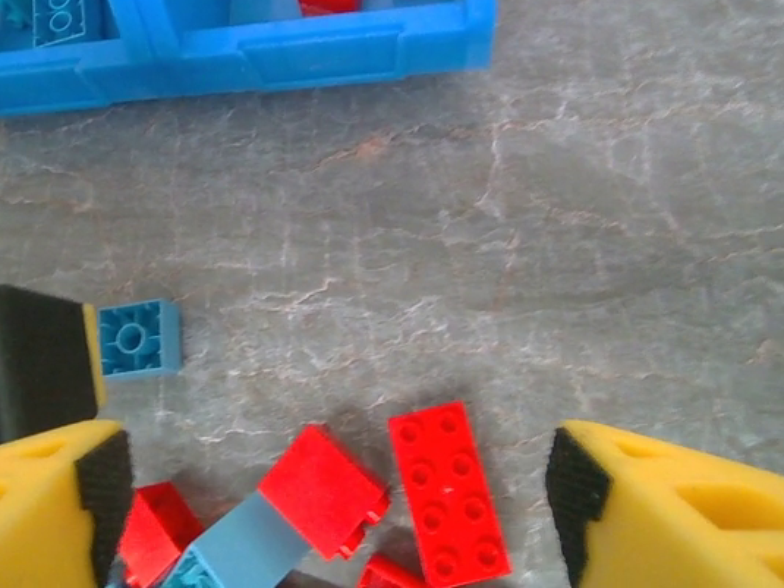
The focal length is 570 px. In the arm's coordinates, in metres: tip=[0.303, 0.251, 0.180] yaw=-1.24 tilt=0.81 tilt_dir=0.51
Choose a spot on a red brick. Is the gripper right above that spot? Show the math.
Red brick: at (452, 493)
Spot straight below the gripper: (406, 440)
Gap right in the picture ≈ 0.017 m
Gap up in the picture ≈ -0.019 m
Picture right, in the arm's axes = (cos(yaw), sin(yaw)) = (cos(-1.24), sin(-1.24)) = (0.325, -0.946)
Picture up, in the arm's axes = (-sin(yaw), cos(yaw)) = (0.946, 0.325)
Move = gap right × picture right + gap up × picture up = 0.017 × (0.325, -0.946) + (-0.019) × (0.946, 0.325) = (-0.012, -0.022) m
Target = tip + move = (0.303, 0.251) + (-0.012, -0.022) = (0.291, 0.229) m
Length of the move = √((-0.012)² + (-0.022)²) = 0.025 m
Lined up (within 0.02 m)? 0.025 ≥ 0.02, so no
